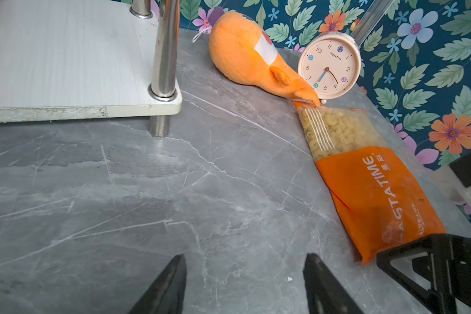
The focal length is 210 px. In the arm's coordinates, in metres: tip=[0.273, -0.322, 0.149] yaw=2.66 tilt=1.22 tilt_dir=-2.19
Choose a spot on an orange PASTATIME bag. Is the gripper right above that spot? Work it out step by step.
Orange PASTATIME bag: at (387, 215)
Going straight down, the gripper lands at: (190, 308)
Gap right in the image ≈ 0.244 m
Gap up in the image ≈ 0.099 m
Image right, in the arm's axes = (cos(yaw), sin(yaw)) = (cos(2.66), sin(2.66)) = (-0.886, 0.463)
Image up, in the arm's axes = (-sin(yaw), cos(yaw)) = (-0.463, -0.886)
Move = gap right × image right + gap up × image up = 0.244 × (-0.886, 0.463) + 0.099 × (-0.463, -0.886) = (-0.262, 0.025) m
Goal = tip + move = (0.273, -0.322) + (-0.262, 0.025) = (0.011, -0.297) m
Length of the move = √((-0.262)² + 0.025²) = 0.263 m
Lined up (within 0.02 m)? 0.263 ≥ 0.02, so no
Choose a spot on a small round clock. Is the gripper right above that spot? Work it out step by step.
Small round clock: at (329, 67)
Going straight down, the gripper lands at: (190, 308)
Gap right in the image ≈ 0.210 m
Gap up in the image ≈ 0.385 m
Image right, in the arm's axes = (cos(yaw), sin(yaw)) = (cos(2.66), sin(2.66)) = (-0.886, 0.463)
Image up, in the arm's axes = (-sin(yaw), cos(yaw)) = (-0.463, -0.886)
Move = gap right × image right + gap up × image up = 0.210 × (-0.886, 0.463) + 0.385 × (-0.463, -0.886) = (-0.364, -0.244) m
Goal = tip + move = (0.273, -0.322) + (-0.364, -0.244) = (-0.091, -0.566) m
Length of the move = √((-0.364)² + (-0.244)²) = 0.438 m
Lined up (within 0.02 m)? 0.438 ≥ 0.02, so no
